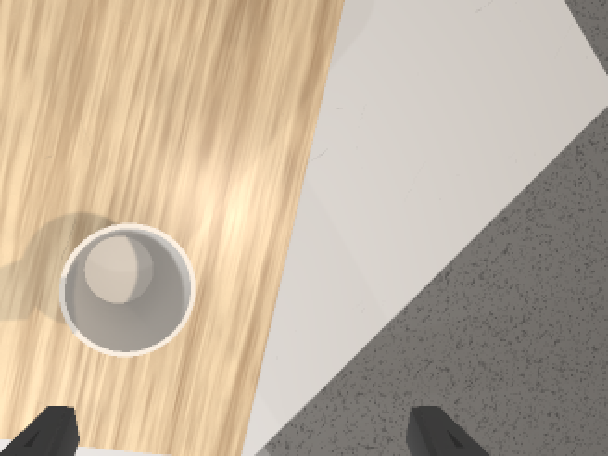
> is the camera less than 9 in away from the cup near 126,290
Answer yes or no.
No.
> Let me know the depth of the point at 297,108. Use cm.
43.8 cm, roughly.
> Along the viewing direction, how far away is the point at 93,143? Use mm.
About 379 mm.
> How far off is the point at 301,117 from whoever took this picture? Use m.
The camera is 0.440 m from the point at 301,117.
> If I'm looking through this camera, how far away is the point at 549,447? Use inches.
It's roughly 70.6 in from the lens.
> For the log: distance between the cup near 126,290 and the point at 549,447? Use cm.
Around 176.1 cm.
